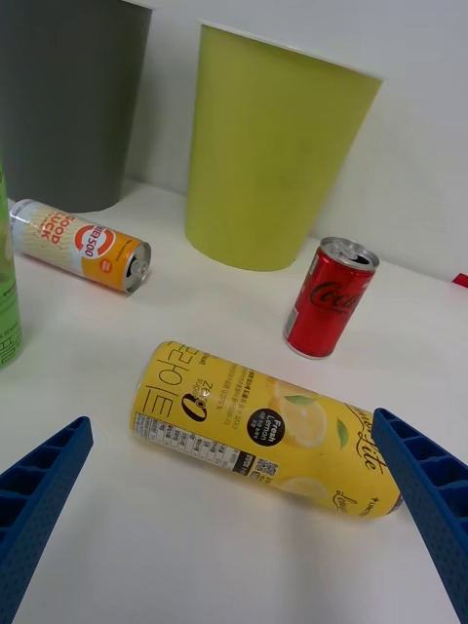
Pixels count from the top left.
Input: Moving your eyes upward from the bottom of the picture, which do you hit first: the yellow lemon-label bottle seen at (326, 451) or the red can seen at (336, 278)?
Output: the yellow lemon-label bottle
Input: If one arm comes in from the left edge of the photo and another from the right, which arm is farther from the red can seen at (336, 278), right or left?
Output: left
